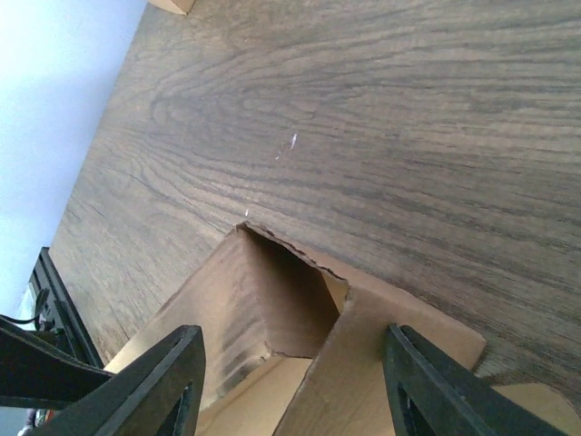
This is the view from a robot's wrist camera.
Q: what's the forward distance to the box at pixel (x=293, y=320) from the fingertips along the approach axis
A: Around 1.1 centimeters forward.
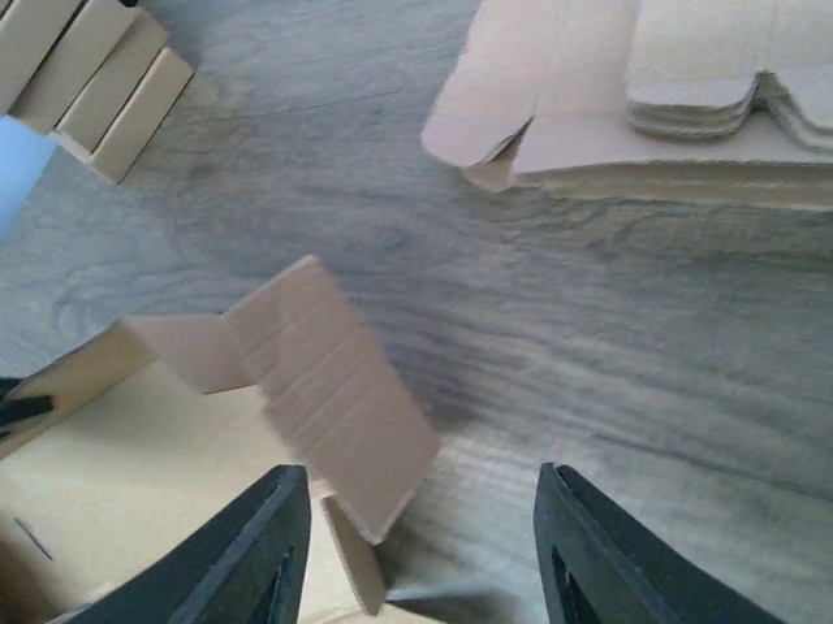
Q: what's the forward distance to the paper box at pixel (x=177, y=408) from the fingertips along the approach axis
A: Around 11.1 centimeters forward.
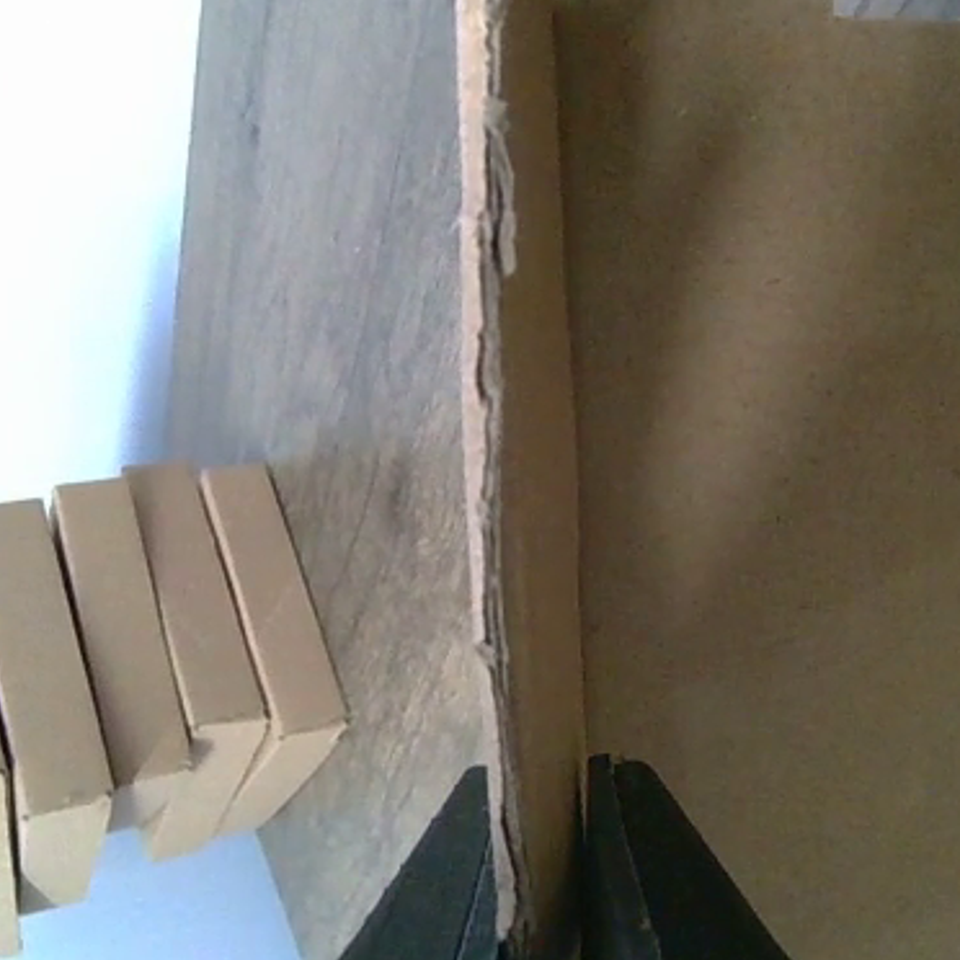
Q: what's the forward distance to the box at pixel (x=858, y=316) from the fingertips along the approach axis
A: Around 5.7 centimeters forward.
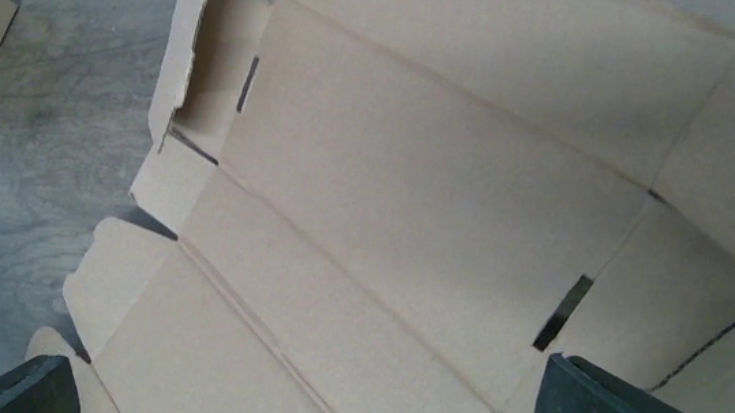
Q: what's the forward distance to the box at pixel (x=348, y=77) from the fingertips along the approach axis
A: Around 16.5 centimeters forward.
